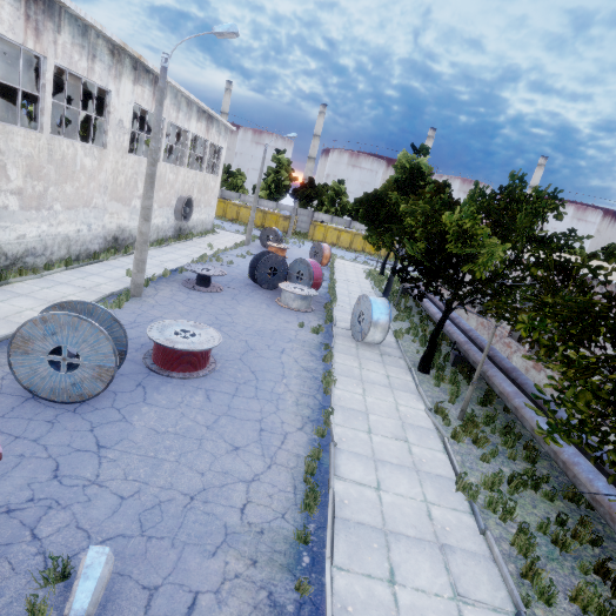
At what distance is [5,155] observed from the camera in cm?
1253

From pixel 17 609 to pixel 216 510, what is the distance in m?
2.76

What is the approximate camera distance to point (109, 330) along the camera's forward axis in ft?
28.1

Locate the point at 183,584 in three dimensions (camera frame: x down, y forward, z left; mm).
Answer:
(3778, 5226, 1705)

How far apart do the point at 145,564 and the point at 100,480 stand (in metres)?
1.82

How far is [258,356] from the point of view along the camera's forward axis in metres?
12.6

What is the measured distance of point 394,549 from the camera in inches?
262

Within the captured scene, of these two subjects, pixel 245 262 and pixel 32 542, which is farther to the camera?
pixel 245 262

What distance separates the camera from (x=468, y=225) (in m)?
10.7

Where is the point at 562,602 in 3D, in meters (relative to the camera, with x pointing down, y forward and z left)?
(4.88, 6.50, -4.22)

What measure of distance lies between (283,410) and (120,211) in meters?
16.4

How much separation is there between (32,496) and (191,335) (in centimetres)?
576

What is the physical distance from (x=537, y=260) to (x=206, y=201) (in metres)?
28.9

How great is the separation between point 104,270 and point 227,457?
1335cm

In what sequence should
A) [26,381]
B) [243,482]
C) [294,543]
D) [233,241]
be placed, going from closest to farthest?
[294,543]
[243,482]
[26,381]
[233,241]

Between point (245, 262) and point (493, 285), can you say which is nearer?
point (493, 285)

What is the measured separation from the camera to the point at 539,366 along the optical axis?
15.9 meters

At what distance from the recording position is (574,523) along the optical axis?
27.9 feet

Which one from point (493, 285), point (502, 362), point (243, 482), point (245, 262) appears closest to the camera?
point (243, 482)

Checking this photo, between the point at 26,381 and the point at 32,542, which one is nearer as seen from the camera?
the point at 32,542

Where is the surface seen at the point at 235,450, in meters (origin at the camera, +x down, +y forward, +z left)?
(3.00, 8.01, 1.54)

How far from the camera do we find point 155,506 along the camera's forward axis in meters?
6.27

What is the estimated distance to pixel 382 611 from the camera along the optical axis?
5.58 m
